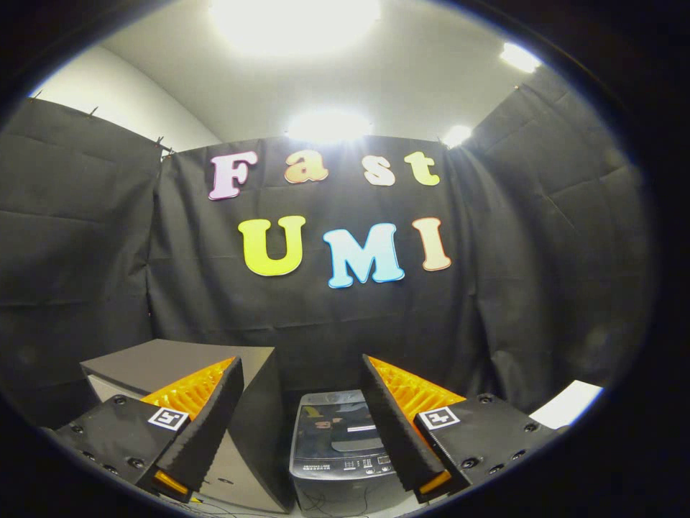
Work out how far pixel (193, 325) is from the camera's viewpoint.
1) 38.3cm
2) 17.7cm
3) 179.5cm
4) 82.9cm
4) 82.9cm
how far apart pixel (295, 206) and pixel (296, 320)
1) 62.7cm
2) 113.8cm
1) 62.7cm
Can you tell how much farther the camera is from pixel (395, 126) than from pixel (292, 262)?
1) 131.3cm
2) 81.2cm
1) 131.3cm
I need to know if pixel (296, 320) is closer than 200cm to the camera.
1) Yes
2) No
1) Yes
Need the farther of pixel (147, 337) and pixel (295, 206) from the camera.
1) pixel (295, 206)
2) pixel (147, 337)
1) pixel (295, 206)
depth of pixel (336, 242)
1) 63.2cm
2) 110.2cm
2) 110.2cm
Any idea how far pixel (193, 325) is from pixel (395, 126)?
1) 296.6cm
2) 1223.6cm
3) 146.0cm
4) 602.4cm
1) 296.6cm
